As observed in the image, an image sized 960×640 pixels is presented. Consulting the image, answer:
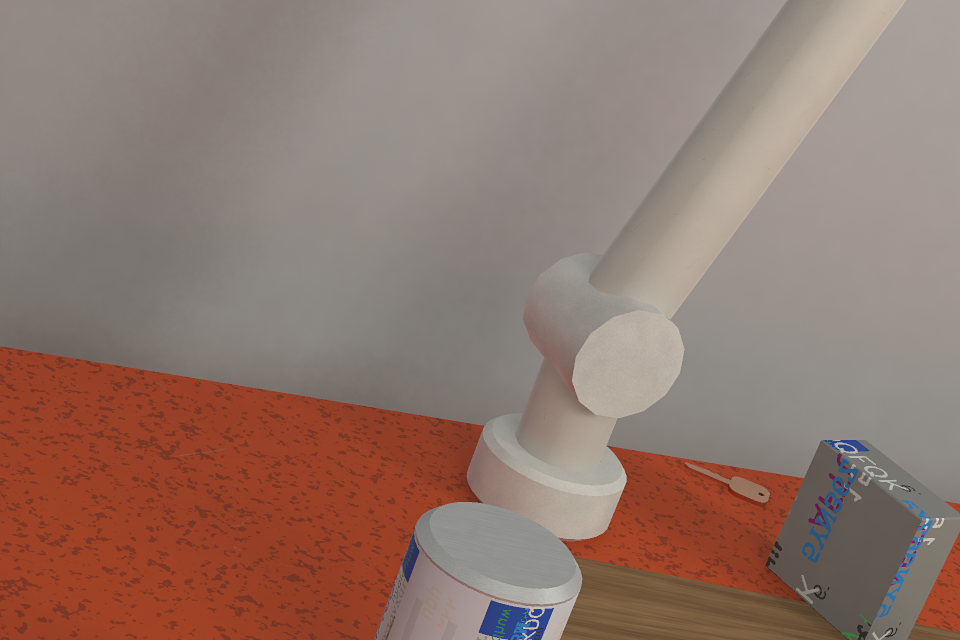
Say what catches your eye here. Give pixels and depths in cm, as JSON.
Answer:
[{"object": "key", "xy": [736, 486], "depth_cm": 114.1}]

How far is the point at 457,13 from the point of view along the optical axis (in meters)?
1.15

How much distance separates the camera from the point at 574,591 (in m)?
0.71

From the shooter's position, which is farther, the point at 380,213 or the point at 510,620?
the point at 380,213

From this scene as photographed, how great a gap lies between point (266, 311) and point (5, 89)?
218mm

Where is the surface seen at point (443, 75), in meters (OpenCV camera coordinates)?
(-0.022, -0.149, 1.168)

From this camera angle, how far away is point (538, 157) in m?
1.21

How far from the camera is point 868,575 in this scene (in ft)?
3.28

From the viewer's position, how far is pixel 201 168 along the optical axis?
3.772 feet

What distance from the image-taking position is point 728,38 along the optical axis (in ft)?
3.98

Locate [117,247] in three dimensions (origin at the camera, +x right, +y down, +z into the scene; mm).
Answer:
(-220, -44, 1157)

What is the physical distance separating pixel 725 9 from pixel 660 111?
0.249 feet

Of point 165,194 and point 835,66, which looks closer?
point 835,66

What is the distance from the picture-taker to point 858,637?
100.4 cm

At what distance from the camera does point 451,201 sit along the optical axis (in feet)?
3.96

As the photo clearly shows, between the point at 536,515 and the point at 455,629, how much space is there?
30.5cm

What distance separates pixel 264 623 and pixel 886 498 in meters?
0.34

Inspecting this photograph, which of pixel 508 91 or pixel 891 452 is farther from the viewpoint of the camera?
pixel 891 452
